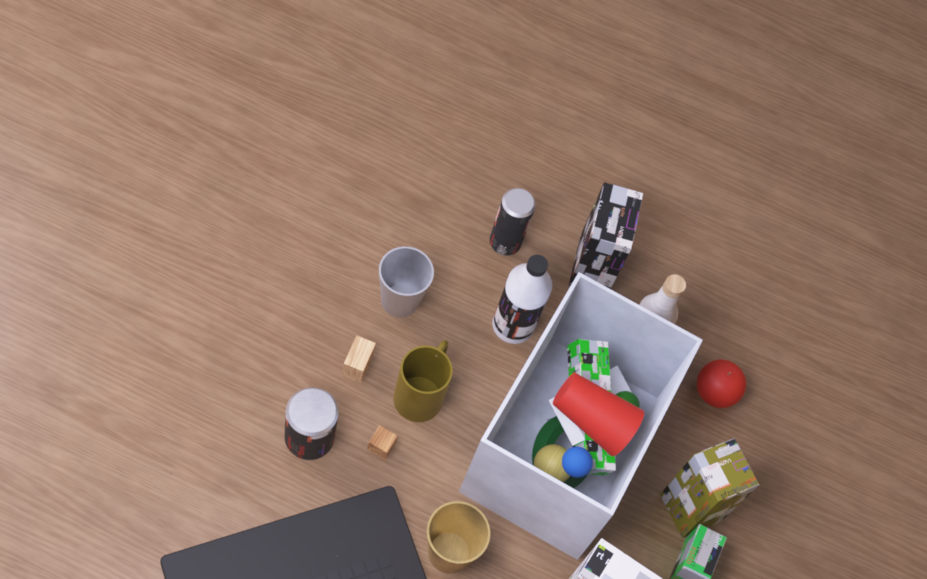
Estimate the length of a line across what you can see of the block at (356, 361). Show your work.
Physical size ≈ 6.2 cm
Edges: (350, 378), (366, 340)
Size in pixels = √((366 - 350)² + (378 - 340)²) = 41 px
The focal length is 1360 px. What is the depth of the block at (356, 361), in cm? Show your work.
Depth = focal length × physical size / size in pixels = 1360 × 6.2 / 41 = 205.7 cm
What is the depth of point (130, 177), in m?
2.171
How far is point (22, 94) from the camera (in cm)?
221.2
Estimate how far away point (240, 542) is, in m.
1.923
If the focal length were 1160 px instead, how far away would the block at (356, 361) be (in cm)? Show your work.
Depth = focal length × physical size / size in pixels = 1160 × 6.2 / 41 = 175.4 cm
